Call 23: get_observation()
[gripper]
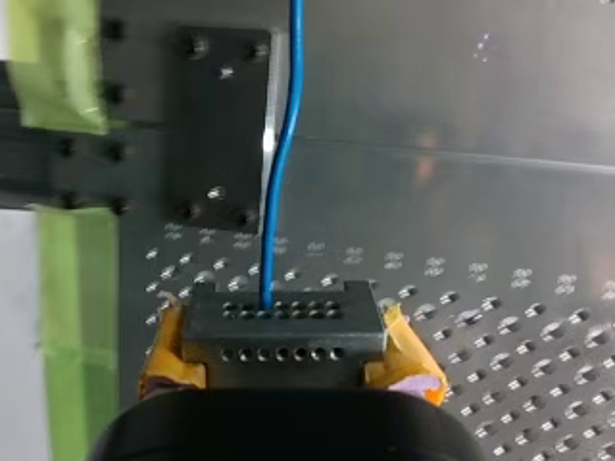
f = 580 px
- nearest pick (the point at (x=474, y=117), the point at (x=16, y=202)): point at (x=474, y=117)
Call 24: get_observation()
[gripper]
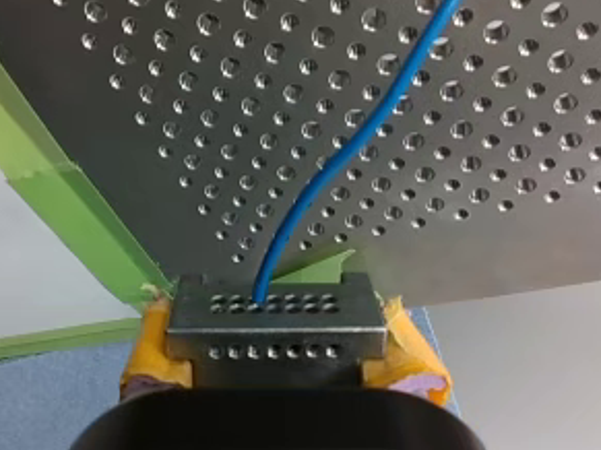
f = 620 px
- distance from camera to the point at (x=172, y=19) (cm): 24.4
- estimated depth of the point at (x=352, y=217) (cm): 32.1
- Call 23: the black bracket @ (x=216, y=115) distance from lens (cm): 28.8
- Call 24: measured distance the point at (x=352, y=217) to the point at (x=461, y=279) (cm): 7.3
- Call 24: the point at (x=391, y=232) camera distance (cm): 32.1
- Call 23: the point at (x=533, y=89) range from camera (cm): 26.2
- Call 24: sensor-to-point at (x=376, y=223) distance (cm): 31.8
